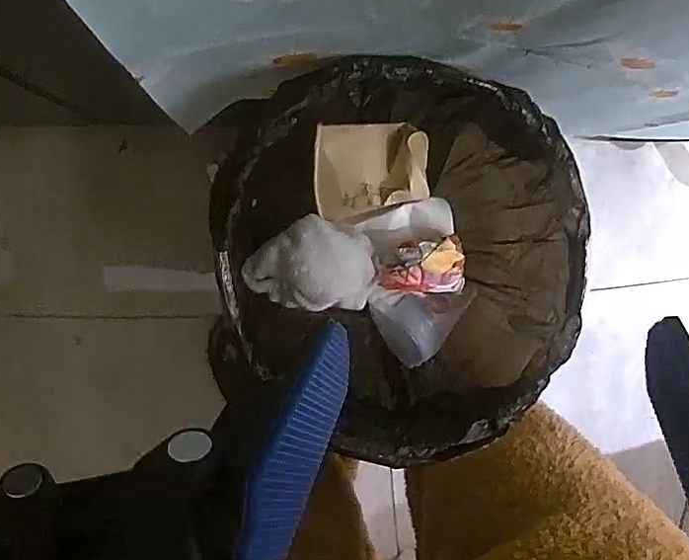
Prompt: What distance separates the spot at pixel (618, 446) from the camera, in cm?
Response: 106.6 cm.

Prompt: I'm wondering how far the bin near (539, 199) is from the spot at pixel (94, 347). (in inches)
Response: 27.7 in.

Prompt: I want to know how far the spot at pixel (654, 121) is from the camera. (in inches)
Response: 16.1 in.

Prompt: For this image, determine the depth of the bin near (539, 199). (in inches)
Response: 15.8 in.

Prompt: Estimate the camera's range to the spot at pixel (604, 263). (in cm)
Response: 99.9 cm.

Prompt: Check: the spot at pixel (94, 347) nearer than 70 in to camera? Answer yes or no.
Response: Yes.

